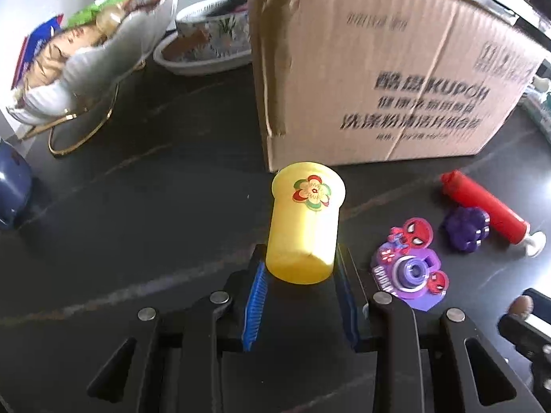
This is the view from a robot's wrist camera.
For the cardboard box at pixel (373, 64) versus the yellow cup in the camera frame, the vertical direction is up.
Horizontal move in the image needed to bring the cardboard box at pixel (373, 64) to the shell-shaped tiered stand at pixel (135, 31): left.
To reach the yellow cup, the shell-shaped tiered stand at pixel (135, 31) would have to move horizontally in the image, toward the right.
Vertical direction in the photo, the yellow cup to the shell-shaped tiered stand at pixel (135, 31): up.
